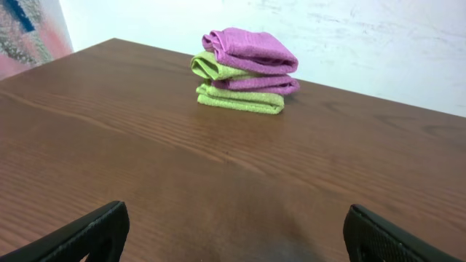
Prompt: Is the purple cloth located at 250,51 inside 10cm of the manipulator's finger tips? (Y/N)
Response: N.

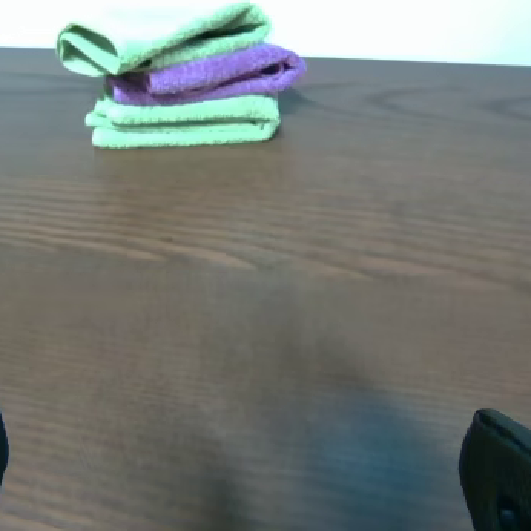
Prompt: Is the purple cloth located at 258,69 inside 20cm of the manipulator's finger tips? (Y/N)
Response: N.

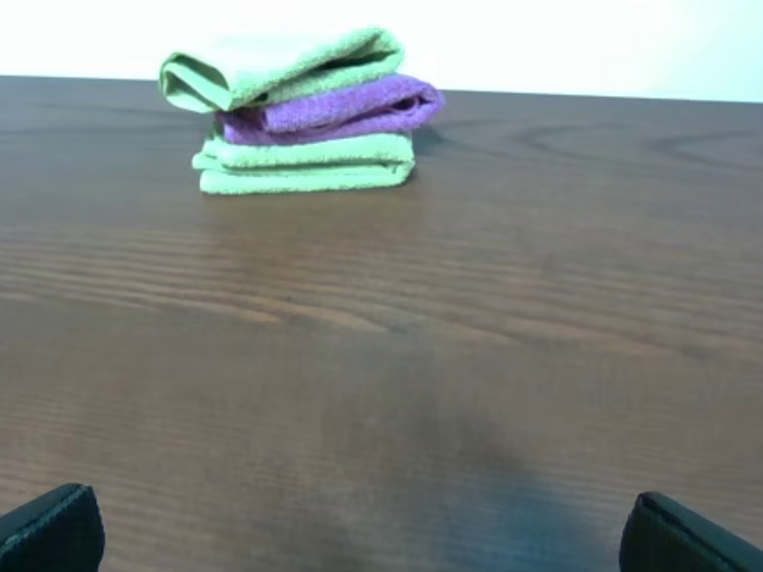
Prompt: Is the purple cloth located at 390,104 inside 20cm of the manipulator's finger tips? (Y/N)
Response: N.

